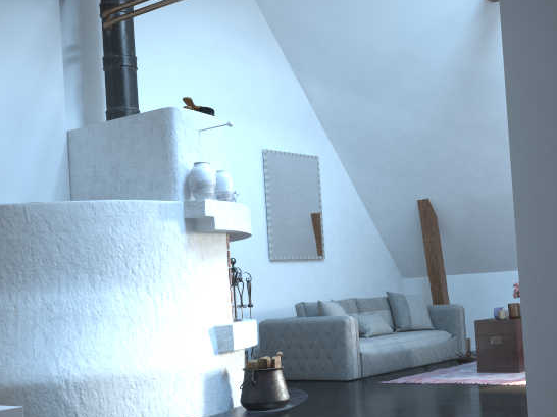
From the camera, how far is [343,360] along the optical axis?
8.38 m

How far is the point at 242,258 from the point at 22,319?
11.6 feet

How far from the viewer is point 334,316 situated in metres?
8.56

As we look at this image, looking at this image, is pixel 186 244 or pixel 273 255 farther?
pixel 273 255

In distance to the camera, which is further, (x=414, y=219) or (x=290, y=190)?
(x=414, y=219)

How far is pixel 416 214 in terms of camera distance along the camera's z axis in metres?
10.9

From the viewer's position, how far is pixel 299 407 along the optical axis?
6.72 metres

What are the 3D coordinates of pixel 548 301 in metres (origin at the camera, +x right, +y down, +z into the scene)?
(0.94, 0.32, 3.10)

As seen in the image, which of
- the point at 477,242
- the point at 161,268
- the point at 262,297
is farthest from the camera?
the point at 477,242

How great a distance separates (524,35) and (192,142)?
4.04m

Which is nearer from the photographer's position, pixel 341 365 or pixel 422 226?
pixel 341 365

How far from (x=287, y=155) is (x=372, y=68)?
1.32 meters

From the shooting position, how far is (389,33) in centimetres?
942

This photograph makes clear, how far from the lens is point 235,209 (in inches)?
279

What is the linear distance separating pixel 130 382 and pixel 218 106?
13.0 ft

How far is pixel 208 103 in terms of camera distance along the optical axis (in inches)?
361

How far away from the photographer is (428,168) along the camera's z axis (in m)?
10.3

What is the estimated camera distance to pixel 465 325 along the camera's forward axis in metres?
11.1

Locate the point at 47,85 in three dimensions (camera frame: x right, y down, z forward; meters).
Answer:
(-1.86, -0.99, 7.45)

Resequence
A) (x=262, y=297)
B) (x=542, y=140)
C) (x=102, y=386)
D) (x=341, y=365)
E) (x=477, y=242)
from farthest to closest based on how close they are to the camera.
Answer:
(x=477, y=242), (x=262, y=297), (x=341, y=365), (x=102, y=386), (x=542, y=140)

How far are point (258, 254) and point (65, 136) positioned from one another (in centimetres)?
273

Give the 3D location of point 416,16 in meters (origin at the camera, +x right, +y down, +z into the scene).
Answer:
(1.39, -1.91, 9.14)

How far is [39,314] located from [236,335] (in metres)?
1.53
